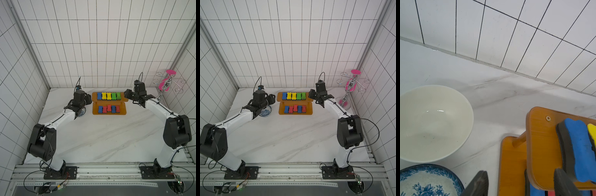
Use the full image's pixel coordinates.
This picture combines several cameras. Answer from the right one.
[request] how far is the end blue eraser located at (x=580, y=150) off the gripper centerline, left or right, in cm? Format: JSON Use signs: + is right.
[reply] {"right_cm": 7.4}
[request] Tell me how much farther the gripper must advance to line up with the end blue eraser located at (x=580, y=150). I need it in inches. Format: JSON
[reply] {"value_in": 2.0}
